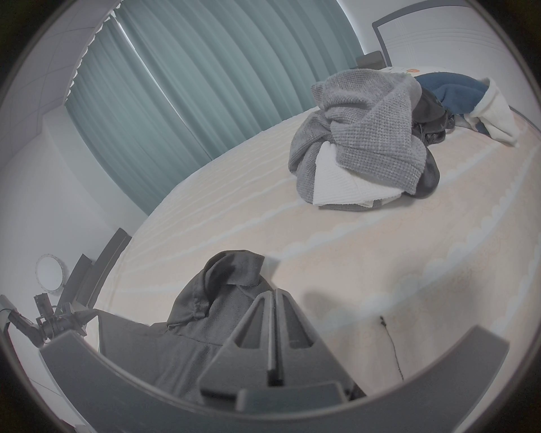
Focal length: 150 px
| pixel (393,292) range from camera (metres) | 0.08 |
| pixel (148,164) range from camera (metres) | 1.35 |
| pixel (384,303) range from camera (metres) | 0.08 |
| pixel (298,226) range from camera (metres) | 0.18 |
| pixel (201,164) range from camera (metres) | 1.41 |
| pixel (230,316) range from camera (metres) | 0.12 |
